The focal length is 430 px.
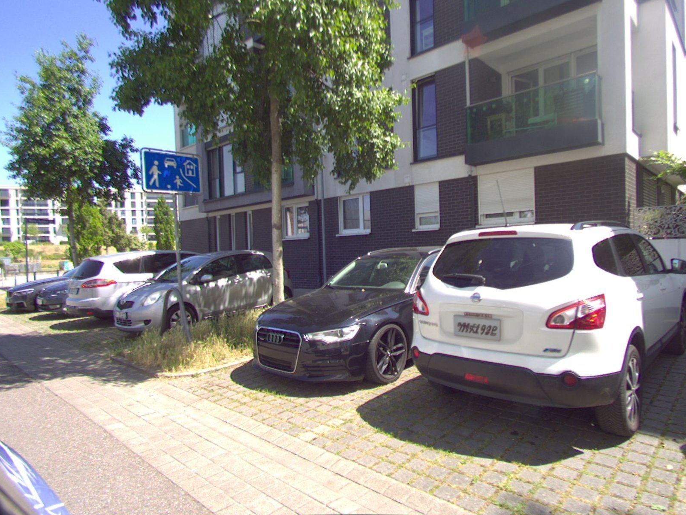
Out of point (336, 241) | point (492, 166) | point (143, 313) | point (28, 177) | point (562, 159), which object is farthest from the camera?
point (28, 177)

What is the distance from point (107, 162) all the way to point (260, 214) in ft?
19.2

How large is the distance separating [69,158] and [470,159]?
1409 centimetres

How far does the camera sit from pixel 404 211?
39.8 feet

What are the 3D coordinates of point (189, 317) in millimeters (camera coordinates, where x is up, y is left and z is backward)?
(-903, 2379, -6765)

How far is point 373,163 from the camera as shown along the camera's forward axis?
26.1 ft

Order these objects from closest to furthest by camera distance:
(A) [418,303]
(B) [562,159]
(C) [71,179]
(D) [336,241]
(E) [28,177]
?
(A) [418,303] < (B) [562,159] < (D) [336,241] < (E) [28,177] < (C) [71,179]

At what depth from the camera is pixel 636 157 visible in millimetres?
8938

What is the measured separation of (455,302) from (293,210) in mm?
13594

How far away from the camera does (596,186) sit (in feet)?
28.6

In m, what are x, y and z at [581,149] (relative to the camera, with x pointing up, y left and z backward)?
(2.22, -5.04, -8.85)

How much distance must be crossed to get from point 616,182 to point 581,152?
91cm

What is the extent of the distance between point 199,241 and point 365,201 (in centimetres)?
1026

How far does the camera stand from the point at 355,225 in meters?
13.8

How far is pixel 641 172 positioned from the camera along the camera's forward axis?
9489 millimetres

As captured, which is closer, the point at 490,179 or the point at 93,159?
the point at 490,179

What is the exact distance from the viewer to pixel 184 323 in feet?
26.3

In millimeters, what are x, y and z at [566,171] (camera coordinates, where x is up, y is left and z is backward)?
(1802, -4852, -9103)

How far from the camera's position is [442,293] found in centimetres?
349

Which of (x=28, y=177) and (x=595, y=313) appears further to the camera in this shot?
(x=28, y=177)

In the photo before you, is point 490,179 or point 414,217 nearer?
point 490,179

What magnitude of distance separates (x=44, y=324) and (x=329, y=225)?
818cm

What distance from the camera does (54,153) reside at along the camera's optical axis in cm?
1497
